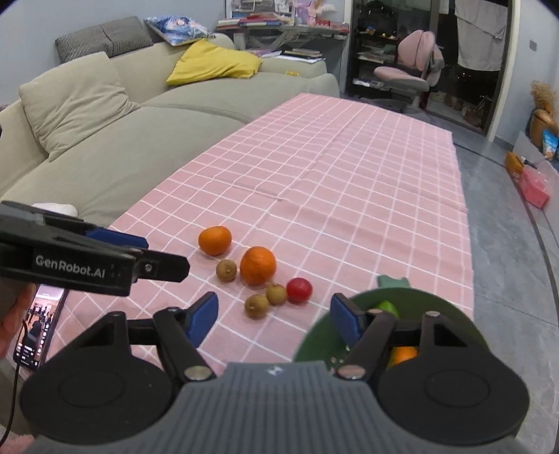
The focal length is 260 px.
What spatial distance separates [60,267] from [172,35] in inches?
59.28

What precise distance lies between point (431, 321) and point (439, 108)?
11.576ft

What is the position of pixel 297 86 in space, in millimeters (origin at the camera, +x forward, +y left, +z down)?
(1048, -92, -675)

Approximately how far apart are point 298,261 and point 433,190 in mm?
349

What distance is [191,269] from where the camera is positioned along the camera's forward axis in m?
0.333

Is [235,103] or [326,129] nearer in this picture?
[326,129]

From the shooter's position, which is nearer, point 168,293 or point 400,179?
point 168,293

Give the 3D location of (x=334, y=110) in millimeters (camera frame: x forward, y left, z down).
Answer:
(798, -196, -421)

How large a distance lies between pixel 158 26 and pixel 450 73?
3292 millimetres

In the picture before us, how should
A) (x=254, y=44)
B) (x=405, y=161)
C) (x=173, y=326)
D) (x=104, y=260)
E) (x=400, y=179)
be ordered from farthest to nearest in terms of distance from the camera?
(x=254, y=44) > (x=405, y=161) > (x=400, y=179) > (x=104, y=260) > (x=173, y=326)

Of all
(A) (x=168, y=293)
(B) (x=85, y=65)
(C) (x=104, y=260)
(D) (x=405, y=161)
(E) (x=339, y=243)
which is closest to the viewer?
(C) (x=104, y=260)

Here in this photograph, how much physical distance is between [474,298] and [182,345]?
1.022m

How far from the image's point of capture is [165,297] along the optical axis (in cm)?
30.1

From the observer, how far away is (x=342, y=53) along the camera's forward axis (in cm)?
213.2

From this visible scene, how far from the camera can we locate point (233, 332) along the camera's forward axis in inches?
10.73

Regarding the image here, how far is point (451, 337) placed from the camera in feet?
0.215

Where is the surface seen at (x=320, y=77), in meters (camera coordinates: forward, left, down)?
(1.297, -0.252, -0.911)

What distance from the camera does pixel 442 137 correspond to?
27.72 inches

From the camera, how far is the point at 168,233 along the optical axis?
15.00 inches

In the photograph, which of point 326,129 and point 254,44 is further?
point 254,44

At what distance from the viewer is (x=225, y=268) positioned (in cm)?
30.9

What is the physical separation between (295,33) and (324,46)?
958 millimetres

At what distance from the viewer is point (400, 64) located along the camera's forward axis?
1.860 meters
